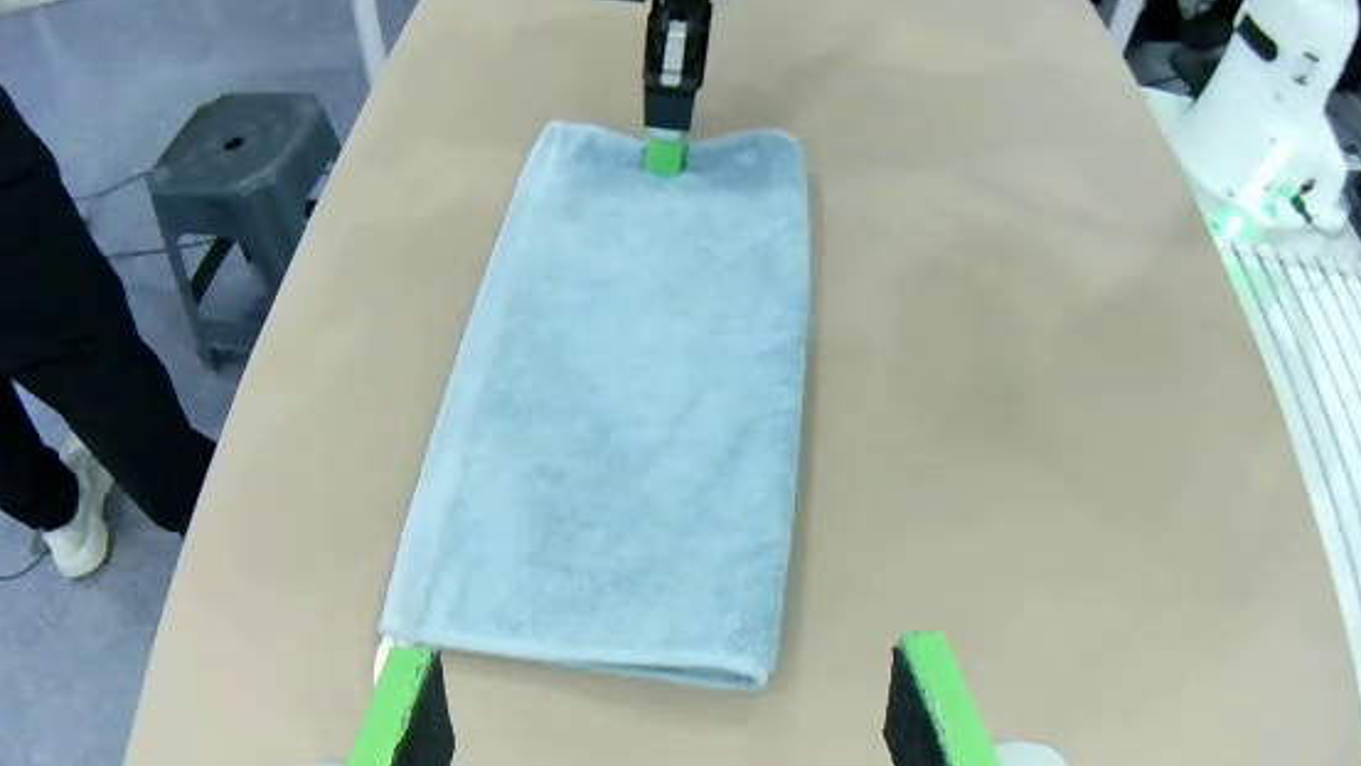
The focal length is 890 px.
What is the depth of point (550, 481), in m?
0.414
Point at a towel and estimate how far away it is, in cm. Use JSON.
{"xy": [601, 518], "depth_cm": 40.4}
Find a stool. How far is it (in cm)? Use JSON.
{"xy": [235, 181], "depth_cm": 122.2}
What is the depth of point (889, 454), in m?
0.429
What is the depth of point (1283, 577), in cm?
39.2
